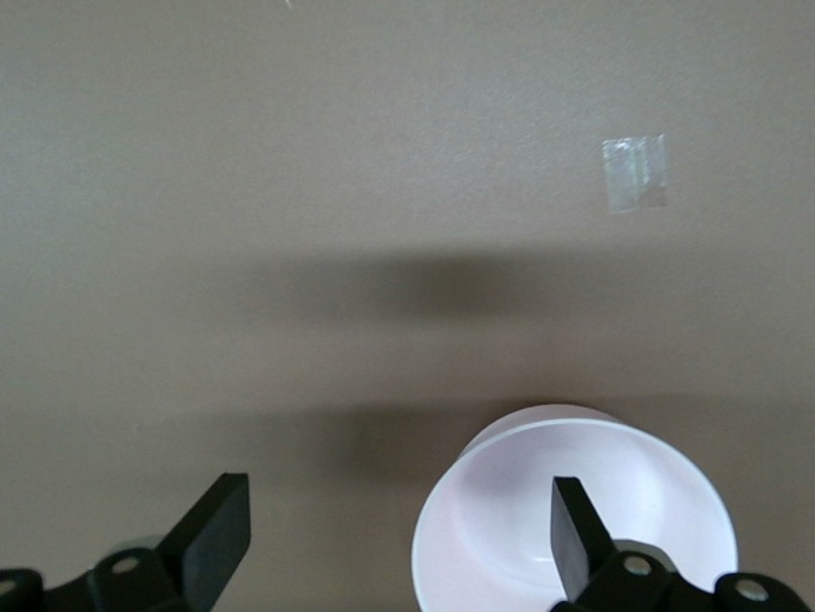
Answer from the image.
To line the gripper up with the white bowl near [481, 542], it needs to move 0.031 m to the right.
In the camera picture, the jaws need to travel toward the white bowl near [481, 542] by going down.
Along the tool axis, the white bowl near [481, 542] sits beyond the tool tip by 0.074 m.
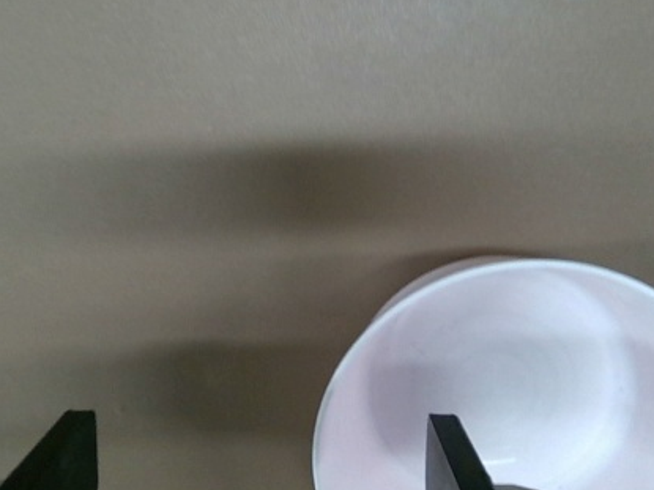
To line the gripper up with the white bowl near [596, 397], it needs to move 0.111 m to the right.
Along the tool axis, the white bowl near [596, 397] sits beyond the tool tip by 0.043 m.
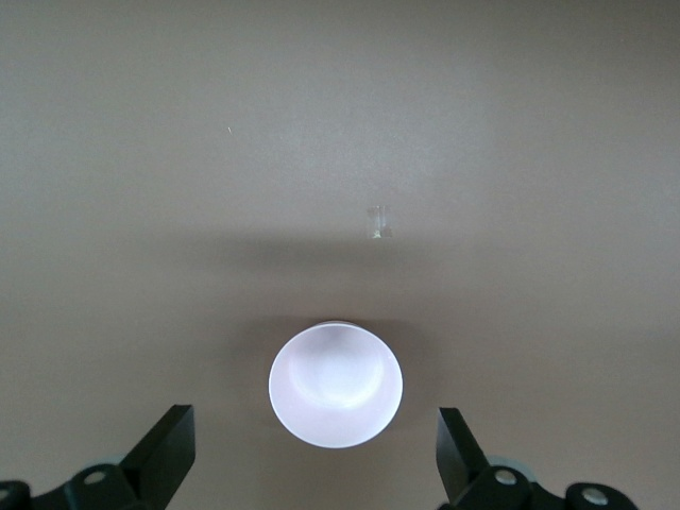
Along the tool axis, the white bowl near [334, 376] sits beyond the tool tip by 0.241 m.
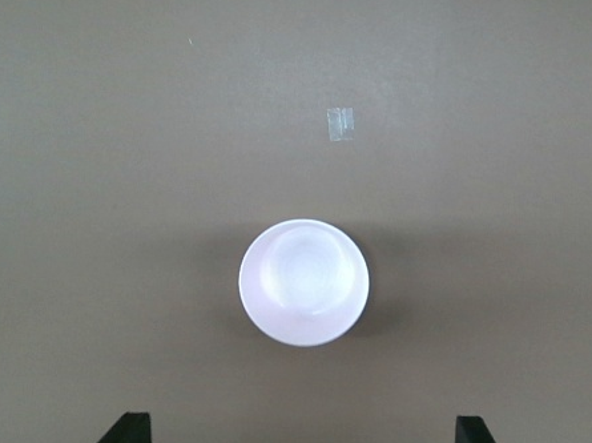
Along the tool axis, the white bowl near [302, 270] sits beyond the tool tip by 0.351 m.
